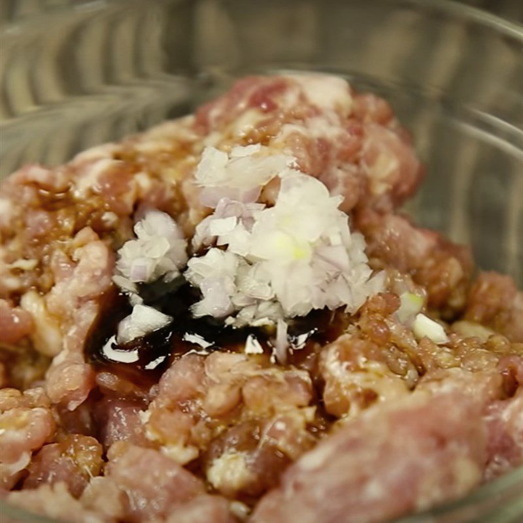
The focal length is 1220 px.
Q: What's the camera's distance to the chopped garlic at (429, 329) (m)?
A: 0.253 m
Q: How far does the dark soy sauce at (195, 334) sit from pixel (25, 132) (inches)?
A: 4.0 in
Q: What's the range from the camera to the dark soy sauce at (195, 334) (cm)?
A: 24.8 cm
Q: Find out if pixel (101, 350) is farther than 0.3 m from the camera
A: no
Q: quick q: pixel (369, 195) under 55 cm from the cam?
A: yes
